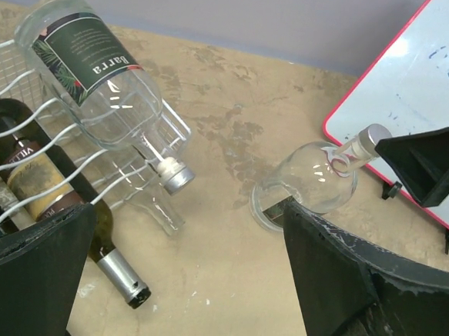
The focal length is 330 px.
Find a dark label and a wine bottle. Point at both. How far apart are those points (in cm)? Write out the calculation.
Dark label: pixel (85, 55), depth ≈ 31.4 cm
Wine bottle: pixel (41, 172), depth ≈ 36.4 cm
Gap in the image plane ≈ 13.2 cm
Depth gap = 36.4 − 31.4 = 5.0 cm
Straight-line distance = √(gap in the image plane² + depth gap²) = √(13.2² + 5.0²) = 14.1 cm
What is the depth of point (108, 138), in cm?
33.6
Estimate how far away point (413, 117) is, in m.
0.578
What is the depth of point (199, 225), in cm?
48.4
